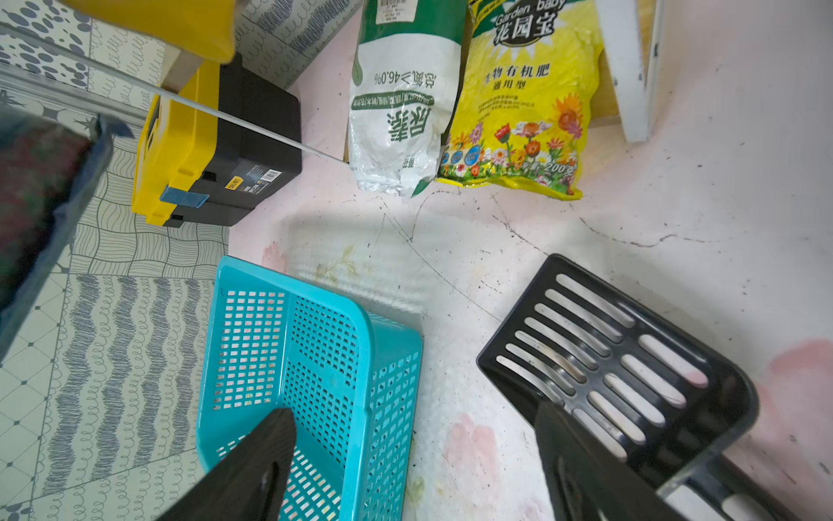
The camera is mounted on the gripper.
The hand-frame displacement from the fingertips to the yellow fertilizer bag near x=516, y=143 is 6.1 centimetres right, 6.5 centimetres up and 12.4 centimetres forward.
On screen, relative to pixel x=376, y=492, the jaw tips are higher.
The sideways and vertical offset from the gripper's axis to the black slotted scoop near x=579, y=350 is 11.3 centimetres right and 5.5 centimetres down.
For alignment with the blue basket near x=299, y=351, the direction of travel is left.
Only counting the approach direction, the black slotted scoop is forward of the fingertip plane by 8.9 centimetres.
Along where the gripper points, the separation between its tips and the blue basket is 27.9 centimetres.
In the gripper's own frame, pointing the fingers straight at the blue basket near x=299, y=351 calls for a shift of 17.9 centimetres left and 24.0 centimetres down.
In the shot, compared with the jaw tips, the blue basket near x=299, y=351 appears higher.
